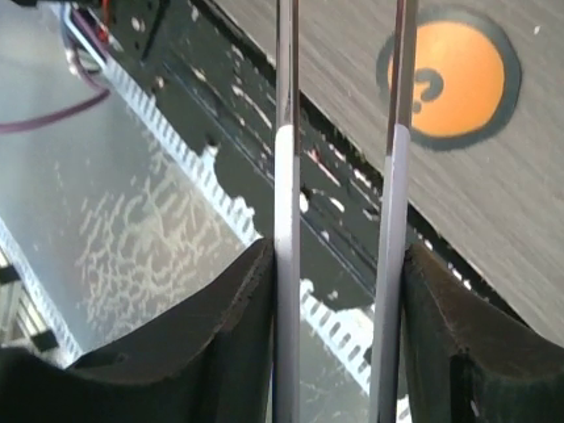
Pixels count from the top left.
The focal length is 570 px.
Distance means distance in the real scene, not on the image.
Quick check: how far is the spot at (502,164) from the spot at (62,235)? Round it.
Approx. 0.55 meters.
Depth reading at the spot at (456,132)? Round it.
Approx. 0.32 meters.
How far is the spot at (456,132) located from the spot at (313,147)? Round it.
Approx. 0.11 meters.
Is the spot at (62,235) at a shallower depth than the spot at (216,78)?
No.
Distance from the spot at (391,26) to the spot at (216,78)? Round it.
Approx. 0.17 meters.
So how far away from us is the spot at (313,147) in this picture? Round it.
Approx. 0.40 meters.
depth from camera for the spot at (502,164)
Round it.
Approx. 0.30 meters.
